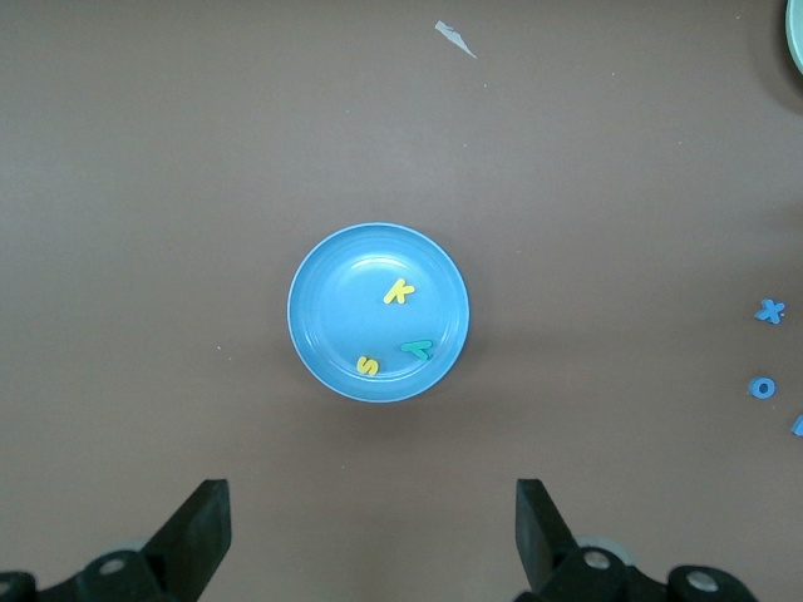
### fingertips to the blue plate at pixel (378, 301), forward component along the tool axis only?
About 0.384 m along the axis.

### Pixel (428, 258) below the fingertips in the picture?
No.

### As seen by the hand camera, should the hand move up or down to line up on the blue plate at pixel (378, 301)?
Up, in its own frame.

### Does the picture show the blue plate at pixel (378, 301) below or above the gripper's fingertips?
The blue plate at pixel (378, 301) appears above the gripper's fingertips in the picture.

